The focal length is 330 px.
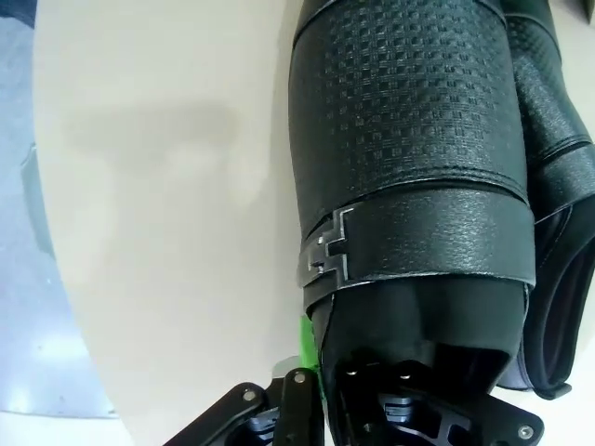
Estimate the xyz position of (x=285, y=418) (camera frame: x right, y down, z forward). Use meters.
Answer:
(-0.005, 0.048, 0.083)

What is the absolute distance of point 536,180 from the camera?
0.400 feet

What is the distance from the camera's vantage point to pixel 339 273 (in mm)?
100

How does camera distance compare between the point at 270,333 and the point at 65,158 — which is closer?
the point at 65,158

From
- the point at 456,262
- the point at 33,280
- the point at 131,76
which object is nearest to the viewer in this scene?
the point at 456,262

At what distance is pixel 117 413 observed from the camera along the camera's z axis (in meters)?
0.178

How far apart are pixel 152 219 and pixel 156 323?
5.8cm

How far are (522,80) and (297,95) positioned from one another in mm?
109

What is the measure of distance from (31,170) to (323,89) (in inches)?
44.28

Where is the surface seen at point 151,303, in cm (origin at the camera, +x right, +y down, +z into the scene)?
(-8.0, 3.3, 16.1)

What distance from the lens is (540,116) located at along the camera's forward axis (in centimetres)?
12.1

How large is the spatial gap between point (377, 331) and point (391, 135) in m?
0.060

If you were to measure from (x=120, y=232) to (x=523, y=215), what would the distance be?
16.8 centimetres

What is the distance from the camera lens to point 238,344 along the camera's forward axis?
0.602 ft

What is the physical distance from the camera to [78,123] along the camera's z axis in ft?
0.397

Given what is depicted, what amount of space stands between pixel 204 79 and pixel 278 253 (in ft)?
0.302

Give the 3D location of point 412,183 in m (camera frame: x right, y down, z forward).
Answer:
(0.032, -0.017, 0.094)

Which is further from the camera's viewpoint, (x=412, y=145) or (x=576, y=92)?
(x=576, y=92)

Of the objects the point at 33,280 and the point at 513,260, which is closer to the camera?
the point at 513,260

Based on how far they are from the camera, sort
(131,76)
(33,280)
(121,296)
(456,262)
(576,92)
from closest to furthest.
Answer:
(456,262) → (131,76) → (121,296) → (576,92) → (33,280)

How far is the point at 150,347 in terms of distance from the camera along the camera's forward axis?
169mm

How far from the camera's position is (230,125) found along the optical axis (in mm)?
142

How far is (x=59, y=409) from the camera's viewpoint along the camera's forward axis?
1098 mm
